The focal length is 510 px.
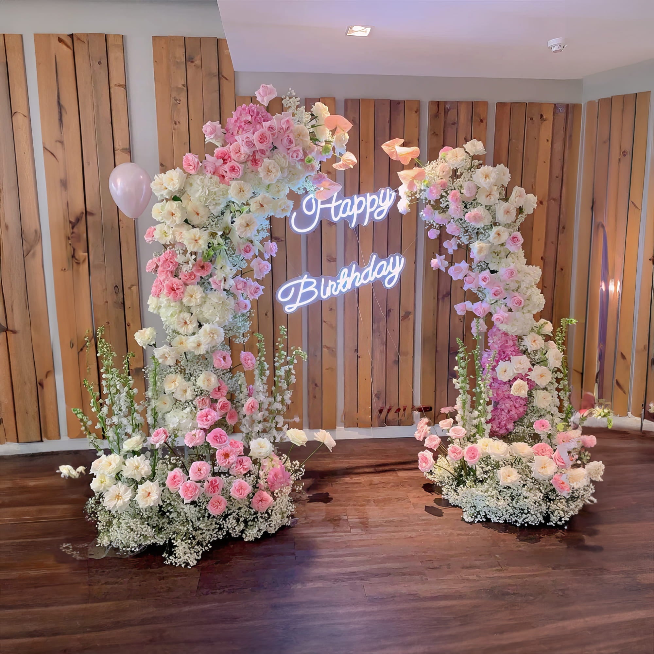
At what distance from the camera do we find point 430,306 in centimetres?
446

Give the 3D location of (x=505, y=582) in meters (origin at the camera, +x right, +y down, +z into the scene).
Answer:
(0.93, 1.34, 2.68)

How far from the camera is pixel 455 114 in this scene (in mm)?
4223

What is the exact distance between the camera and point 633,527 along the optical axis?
318cm

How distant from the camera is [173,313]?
290cm

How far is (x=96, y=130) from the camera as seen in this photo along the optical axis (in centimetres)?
391

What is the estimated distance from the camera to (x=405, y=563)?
2.84 metres

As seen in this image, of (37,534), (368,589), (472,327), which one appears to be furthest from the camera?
(472,327)

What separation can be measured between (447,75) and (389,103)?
52 cm

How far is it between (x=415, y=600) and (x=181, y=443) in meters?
2.37

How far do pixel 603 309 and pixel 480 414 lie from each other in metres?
1.99

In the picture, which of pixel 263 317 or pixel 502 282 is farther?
pixel 263 317

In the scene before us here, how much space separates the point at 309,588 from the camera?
2639 millimetres

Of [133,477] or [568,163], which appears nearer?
[133,477]

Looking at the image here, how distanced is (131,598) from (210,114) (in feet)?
10.9

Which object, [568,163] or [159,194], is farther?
[568,163]

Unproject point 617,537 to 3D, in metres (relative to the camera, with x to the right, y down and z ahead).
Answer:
(1.74, 1.26, 3.07)

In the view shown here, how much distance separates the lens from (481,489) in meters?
3.30

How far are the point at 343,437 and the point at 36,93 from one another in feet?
12.0

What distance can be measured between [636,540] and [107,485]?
3088 millimetres

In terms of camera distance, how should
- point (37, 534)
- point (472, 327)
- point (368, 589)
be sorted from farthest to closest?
point (472, 327) → point (37, 534) → point (368, 589)

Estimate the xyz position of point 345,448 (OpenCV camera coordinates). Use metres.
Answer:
(0.15, 1.03, 4.34)

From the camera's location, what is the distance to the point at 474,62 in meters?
3.79
